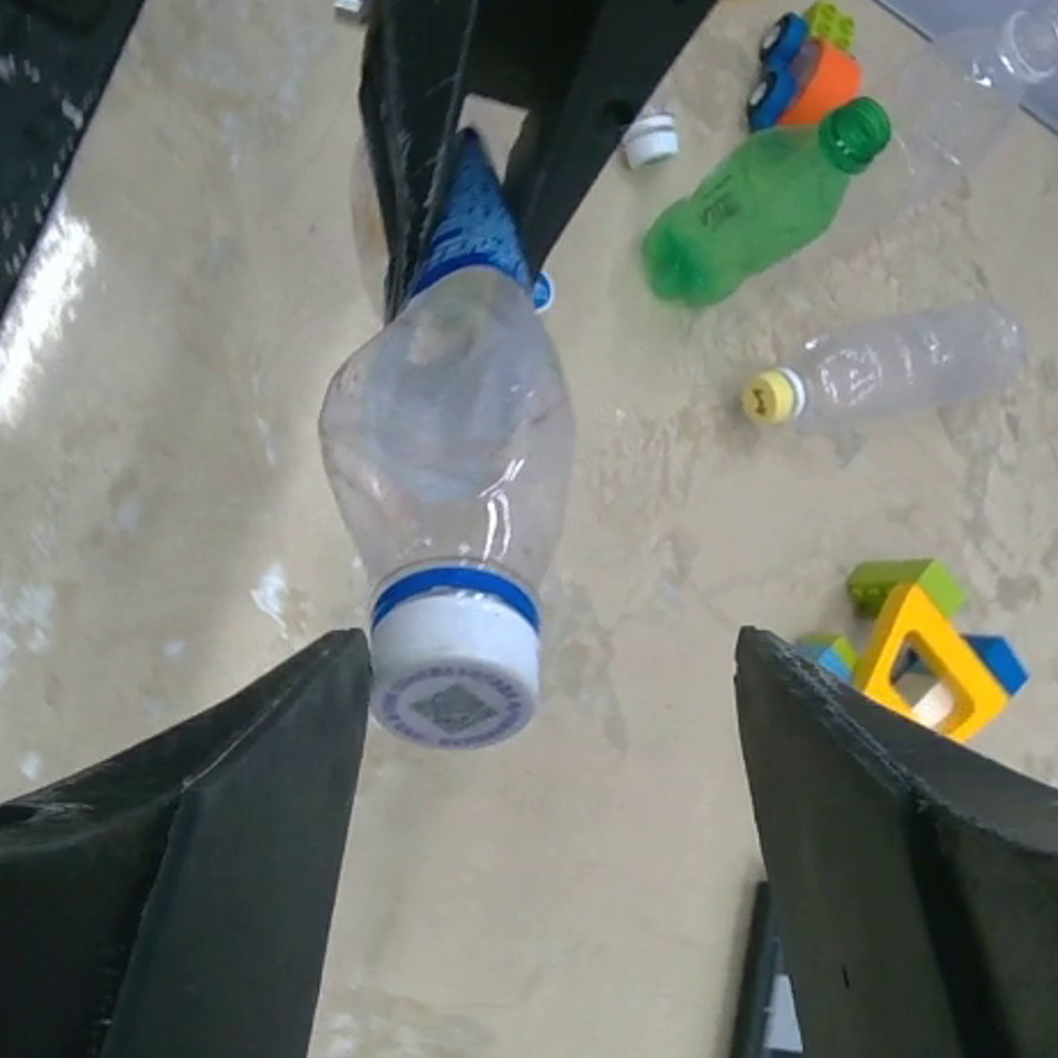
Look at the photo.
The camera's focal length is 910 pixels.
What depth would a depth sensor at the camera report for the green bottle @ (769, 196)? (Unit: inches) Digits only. 17.2
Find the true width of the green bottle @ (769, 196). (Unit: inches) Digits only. 2.3
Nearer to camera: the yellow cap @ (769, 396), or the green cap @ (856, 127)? green cap
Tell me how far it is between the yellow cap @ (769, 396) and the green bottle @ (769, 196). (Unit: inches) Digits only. 4.4
